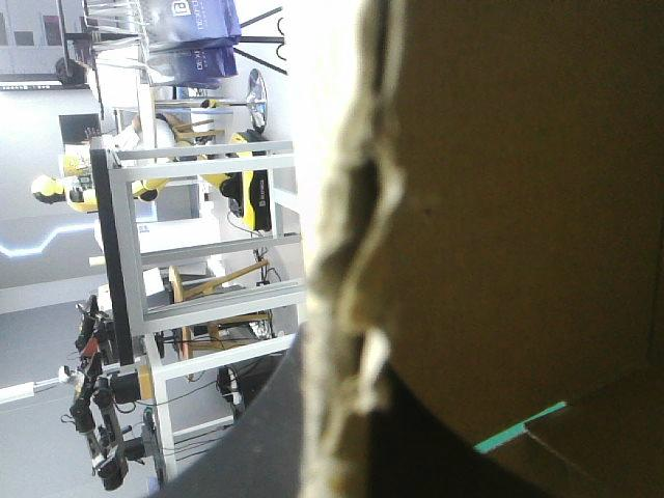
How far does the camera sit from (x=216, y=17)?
2932 mm

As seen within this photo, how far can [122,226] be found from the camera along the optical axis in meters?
2.83

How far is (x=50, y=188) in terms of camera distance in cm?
416.5

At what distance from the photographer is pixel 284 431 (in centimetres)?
7.4

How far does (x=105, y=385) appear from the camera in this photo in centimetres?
304.5

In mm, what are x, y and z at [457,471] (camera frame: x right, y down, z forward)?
(16, 30, 62)

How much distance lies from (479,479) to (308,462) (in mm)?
21

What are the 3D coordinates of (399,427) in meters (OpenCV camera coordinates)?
(0.010, 0.029, 0.074)

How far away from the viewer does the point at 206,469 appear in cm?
6.5

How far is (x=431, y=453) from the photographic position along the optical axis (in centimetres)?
6.7

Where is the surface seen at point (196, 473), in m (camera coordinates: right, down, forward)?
(-0.016, 0.031, 0.064)

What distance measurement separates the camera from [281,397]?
8.3 centimetres

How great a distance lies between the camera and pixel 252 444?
7.1cm
